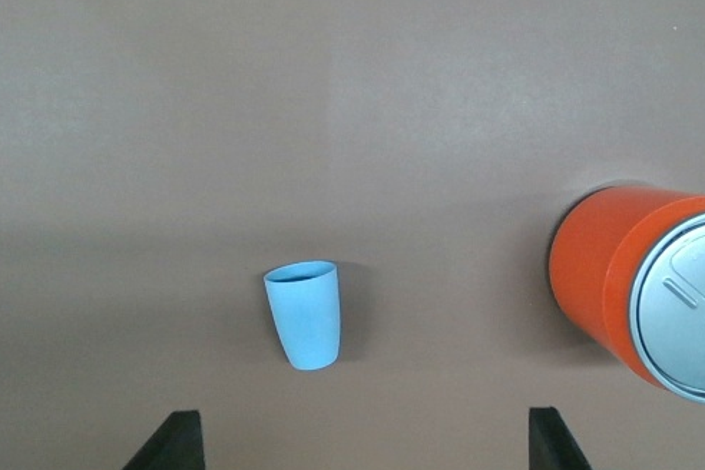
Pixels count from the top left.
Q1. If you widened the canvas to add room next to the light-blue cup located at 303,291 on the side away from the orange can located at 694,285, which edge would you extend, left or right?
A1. Left

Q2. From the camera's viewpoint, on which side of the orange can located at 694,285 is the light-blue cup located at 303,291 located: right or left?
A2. Left

